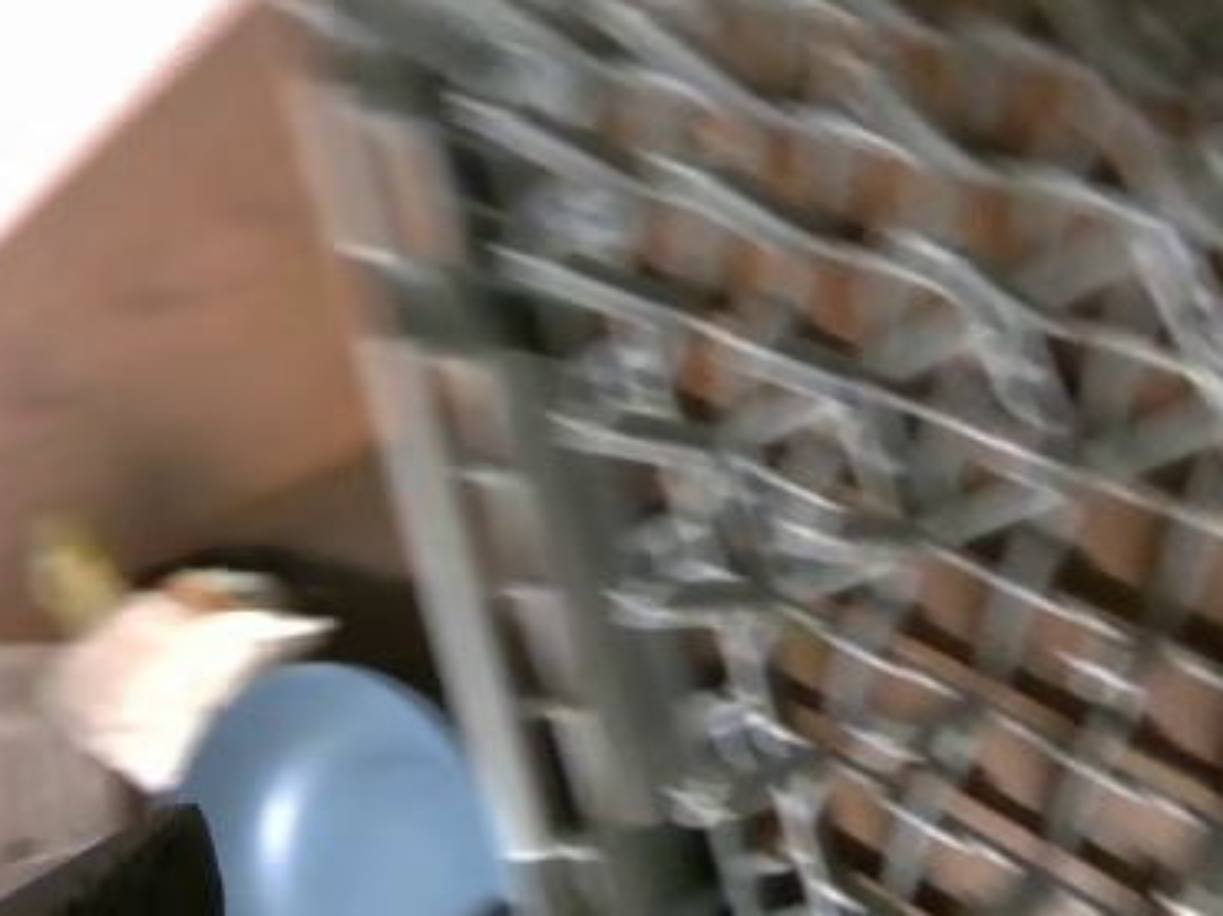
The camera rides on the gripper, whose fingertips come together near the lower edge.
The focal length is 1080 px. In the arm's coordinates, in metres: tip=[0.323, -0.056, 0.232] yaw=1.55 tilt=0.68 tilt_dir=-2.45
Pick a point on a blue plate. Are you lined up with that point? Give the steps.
Blue plate: pixel (328, 785)
Where the gripper would land if lowered vertically: (1141, 675)
Error right in the image ≈ -0.328 m
Error up in the image ≈ -0.063 m
Image right, in the arm's axes = (cos(yaw), sin(yaw)) = (cos(1.55), sin(1.55)) = (0.021, 1.000)
Image up, in the arm's axes = (-sin(yaw), cos(yaw)) = (-1.000, 0.021)
Move = error right × image right + error up × image up = -0.328 × (0.021, 1.000) + (-0.063) × (-1.000, 0.021) = (0.056, -0.329) m
Target = tip + move = (0.323, -0.056) + (0.056, -0.329) = (0.379, -0.385) m
Length of the move = √(0.056² + (-0.329)²) = 0.334 m
Lined up (within 0.02 m)? 0.334 ≥ 0.02, so no
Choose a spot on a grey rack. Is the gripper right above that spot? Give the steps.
Grey rack: pixel (1069, 305)
Where the gripper would land if lowered vertically: (1141, 675)
Error right in the image ≈ -0.016 m
Error up in the image ≈ 0.107 m
Image right, in the arm's axes = (cos(yaw), sin(yaw)) = (cos(1.55), sin(1.55)) = (0.021, 1.000)
Image up, in the arm's axes = (-sin(yaw), cos(yaw)) = (-1.000, 0.021)
Move = error right × image right + error up × image up = -0.016 × (0.021, 1.000) + 0.107 × (-1.000, 0.021) = (-0.107, -0.014) m
Target = tip + move = (0.323, -0.056) + (-0.107, -0.014) = (0.216, -0.070) m
Length of the move = √((-0.107)² + (-0.014)²) = 0.108 m
Lined up (within 0.02 m)? 0.108 ≥ 0.02, so no
